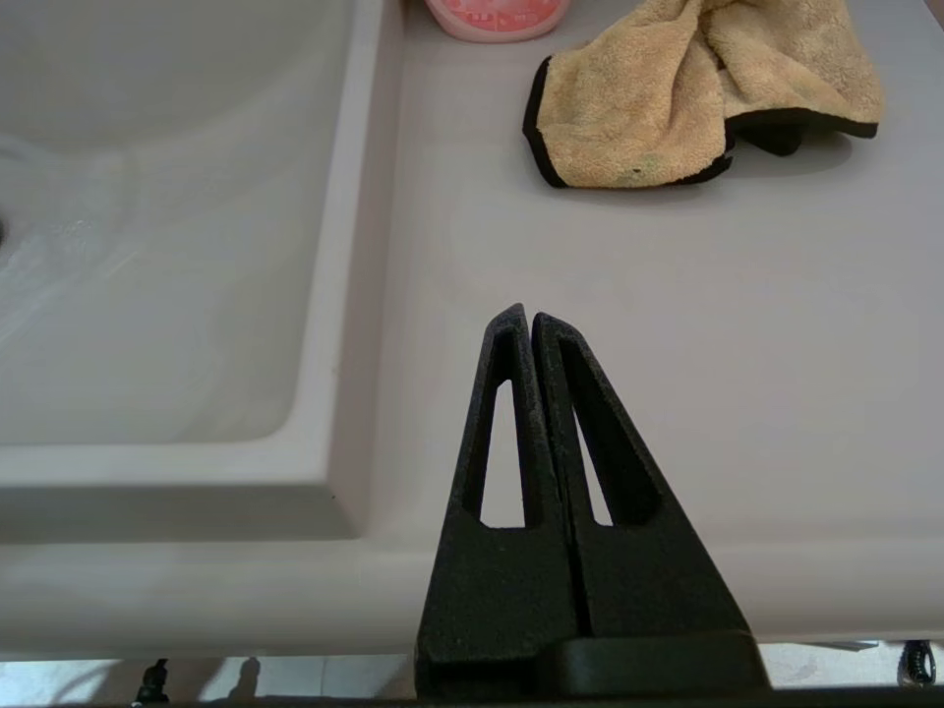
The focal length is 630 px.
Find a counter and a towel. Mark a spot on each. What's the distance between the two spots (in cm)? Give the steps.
Counter: at (741, 343), depth ≈ 28.0 cm
Towel: at (694, 98), depth ≈ 31.9 cm
Gap in the image plane ≈ 12.5 cm
Depth gap = 31.9 - 28.0 = 3.9 cm
Straight-line distance = √(gap in the image plane² + depth gap²) = √(12.5² + 3.9²) = 13.1 cm
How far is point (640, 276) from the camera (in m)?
0.302
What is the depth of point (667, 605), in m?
0.071
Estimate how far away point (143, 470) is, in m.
0.198
